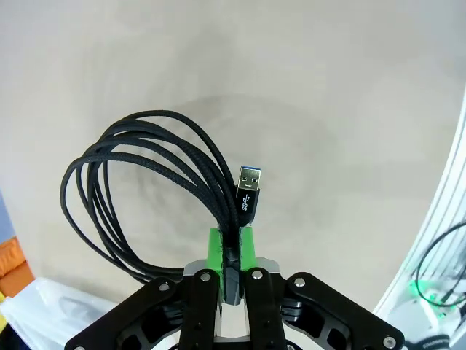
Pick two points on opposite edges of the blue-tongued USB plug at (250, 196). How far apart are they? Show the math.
Real size ~ 1.3 cm
Edges: (236, 195), (258, 198)
Apparent size = sqrt((258 - 236)**2 + (198 - 195)**2) = 22 px
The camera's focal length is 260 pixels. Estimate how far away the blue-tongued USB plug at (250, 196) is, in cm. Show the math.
Distance from the camera = focal length * real size / apparent size = 260 * 1.3 / 22 = 15.4 cm
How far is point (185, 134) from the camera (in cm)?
23.1
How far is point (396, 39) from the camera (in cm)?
16.6
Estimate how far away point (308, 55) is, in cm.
18.8
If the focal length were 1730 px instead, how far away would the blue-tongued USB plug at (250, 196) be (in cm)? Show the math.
Distance from the camera = focal length * real size / apparent size = 1730 * 1.3 / 22 = 102.2 cm
